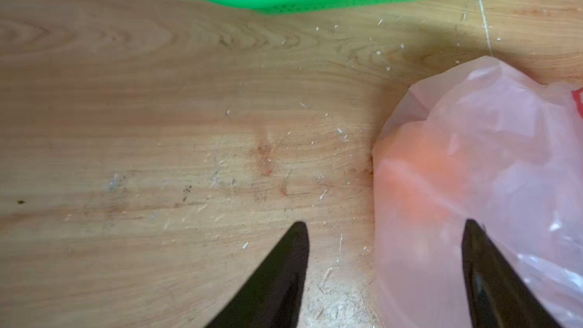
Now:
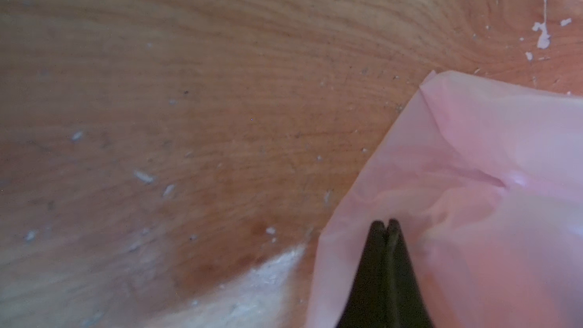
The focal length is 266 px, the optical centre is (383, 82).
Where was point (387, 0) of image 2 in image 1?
[418, 76]
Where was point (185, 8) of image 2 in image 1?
[355, 79]
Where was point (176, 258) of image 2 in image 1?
[345, 162]
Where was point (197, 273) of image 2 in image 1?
[350, 170]
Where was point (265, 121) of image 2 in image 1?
[375, 117]
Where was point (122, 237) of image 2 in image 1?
[332, 149]
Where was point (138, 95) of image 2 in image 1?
[341, 104]
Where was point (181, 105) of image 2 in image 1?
[351, 108]
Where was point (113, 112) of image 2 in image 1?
[335, 108]
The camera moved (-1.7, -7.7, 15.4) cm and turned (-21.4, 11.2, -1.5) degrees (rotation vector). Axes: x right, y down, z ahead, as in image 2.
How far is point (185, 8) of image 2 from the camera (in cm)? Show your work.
Match in image 1: (355, 79)
Lens distortion: small
Without the rotation = (355, 79) rotated by (21.4, -11.2, 1.5) degrees = (297, -30)
Parallax in x = 297 - 185 = 112 px
Pixels from centre = 297 - 383 = -86 px
Depth = (focal length · move right - pixels from centre · move ahead) / parallax = (266 · (-1.7) - (-86) · 15.4) / 112 = (-452.2 - (-1324.4)) / 112 = 872.2 / 112 = 7.8 cm
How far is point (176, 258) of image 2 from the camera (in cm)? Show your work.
Match in image 1: (345, 162)
Lens distortion: small, but non-square pixels can throw off triangulation
Depth by eye ≈ 8.4 cm
